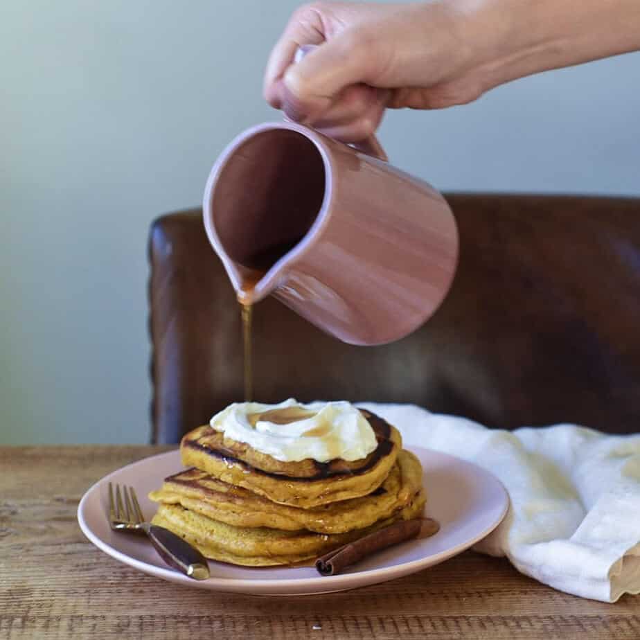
The stack of pancakes at pixel (284, 499) is how far from the camera?
1) 22.1 centimetres
2) 39.4 centimetres
3) 70.2 centimetres
4) 12.4 centimetres
-> 3) 70.2 centimetres
What distance is the pancake at pixel (288, 516) from the camera at?
1) 382.5 centimetres
2) 217.4 centimetres
3) 123.6 centimetres
4) 70.2 centimetres
-> 4) 70.2 centimetres
I need to know if the cinnamon stick at pixel (375, 544) is closer than 100 centimetres to the camera.
1) No
2) Yes
-> 2) Yes
I need to know: is the pink ceramic pitcher at pixel (330, 232) over 50 centimetres from the camera?
1) No
2) Yes
-> 2) Yes
Checking: how far is the fork at pixel (155, 534) from my camera right now?
1) 135.1 centimetres
2) 69.8 centimetres
-> 2) 69.8 centimetres
What distance is the pink plate at pixel (445, 502) from the camera at?
1) 160.0 centimetres
2) 111.7 centimetres
3) 77.9 centimetres
4) 54.4 centimetres
-> 3) 77.9 centimetres
